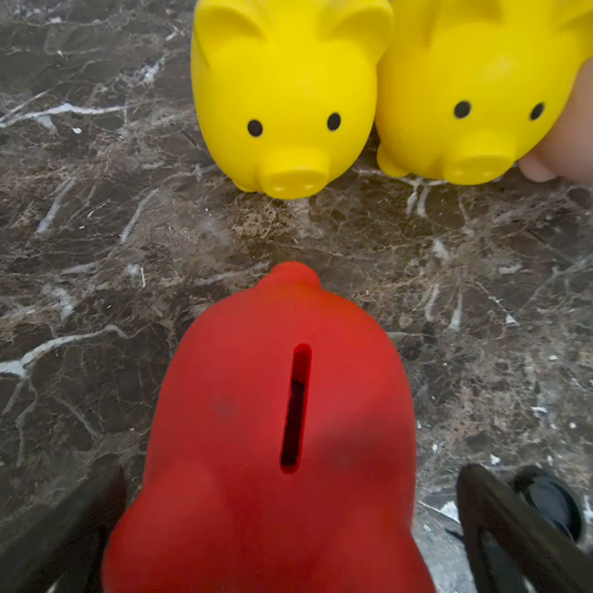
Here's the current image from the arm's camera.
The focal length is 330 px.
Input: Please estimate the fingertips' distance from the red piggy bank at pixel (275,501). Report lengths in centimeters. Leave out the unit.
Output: 1.0
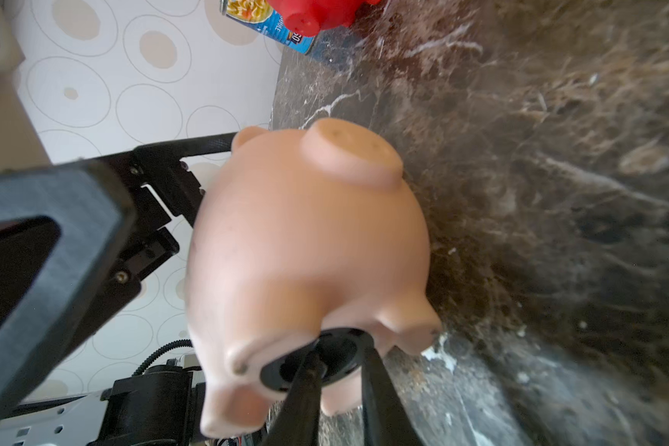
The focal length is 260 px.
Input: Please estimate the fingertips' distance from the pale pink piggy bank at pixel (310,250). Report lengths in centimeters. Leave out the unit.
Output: 4.6
